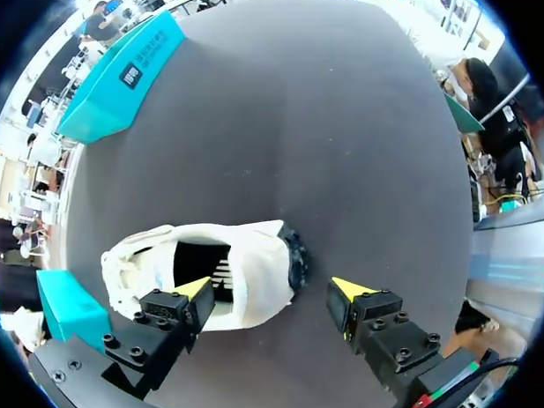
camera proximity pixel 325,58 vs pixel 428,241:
pixel 428,241
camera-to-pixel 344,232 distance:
19.5 cm
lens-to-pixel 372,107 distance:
21.7 cm
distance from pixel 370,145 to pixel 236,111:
19.3 cm
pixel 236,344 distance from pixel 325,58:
46.5 cm
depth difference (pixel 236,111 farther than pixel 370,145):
4.1 cm
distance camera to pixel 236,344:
18.8 cm
